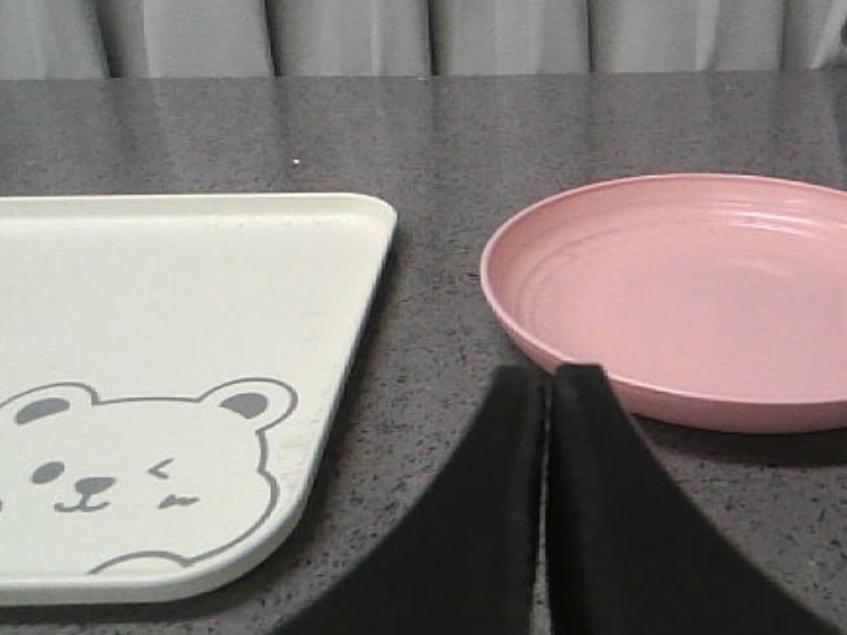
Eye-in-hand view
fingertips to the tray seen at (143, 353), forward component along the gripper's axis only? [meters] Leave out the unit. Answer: 0.224
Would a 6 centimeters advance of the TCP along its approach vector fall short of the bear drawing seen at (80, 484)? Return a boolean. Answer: True
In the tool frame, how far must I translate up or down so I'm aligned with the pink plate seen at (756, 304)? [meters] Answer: down 0.113
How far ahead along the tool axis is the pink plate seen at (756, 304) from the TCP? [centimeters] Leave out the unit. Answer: 25.0
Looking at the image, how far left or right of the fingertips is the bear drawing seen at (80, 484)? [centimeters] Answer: left 14.1
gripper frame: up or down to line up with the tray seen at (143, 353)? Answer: down
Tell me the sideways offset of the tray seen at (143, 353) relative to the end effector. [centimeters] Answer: left 15.1
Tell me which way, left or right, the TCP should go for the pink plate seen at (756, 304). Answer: right
